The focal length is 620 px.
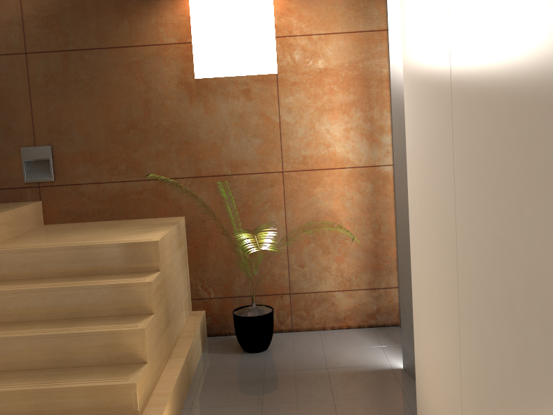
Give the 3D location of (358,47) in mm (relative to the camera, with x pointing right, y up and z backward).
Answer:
(592, 1154, -4419)

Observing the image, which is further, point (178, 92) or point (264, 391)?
point (178, 92)

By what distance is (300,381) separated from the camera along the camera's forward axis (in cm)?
377

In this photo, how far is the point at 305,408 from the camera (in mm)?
3417

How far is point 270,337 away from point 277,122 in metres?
1.53

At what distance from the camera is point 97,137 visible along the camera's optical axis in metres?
4.51

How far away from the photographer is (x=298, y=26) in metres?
4.40

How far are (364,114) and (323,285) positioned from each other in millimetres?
1304

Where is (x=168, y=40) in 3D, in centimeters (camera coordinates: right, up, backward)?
(-78, 121, -442)

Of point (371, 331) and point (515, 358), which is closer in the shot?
point (515, 358)

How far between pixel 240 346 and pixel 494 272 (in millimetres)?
2926

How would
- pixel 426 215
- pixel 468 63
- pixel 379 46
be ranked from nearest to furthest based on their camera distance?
pixel 468 63 → pixel 426 215 → pixel 379 46

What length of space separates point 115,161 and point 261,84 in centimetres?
121

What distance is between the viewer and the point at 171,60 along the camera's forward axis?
4.44m

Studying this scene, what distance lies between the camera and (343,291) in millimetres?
4647

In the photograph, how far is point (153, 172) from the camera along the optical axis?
454 centimetres

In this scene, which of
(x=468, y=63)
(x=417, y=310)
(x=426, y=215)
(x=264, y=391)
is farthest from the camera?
(x=264, y=391)

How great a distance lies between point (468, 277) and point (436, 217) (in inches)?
16.6

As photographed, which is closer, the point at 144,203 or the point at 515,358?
the point at 515,358

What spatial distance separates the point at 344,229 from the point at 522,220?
3.04m

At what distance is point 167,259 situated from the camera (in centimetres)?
381

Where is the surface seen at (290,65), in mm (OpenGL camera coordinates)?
(101, 1023, -4442)

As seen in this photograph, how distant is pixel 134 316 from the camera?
3365 mm
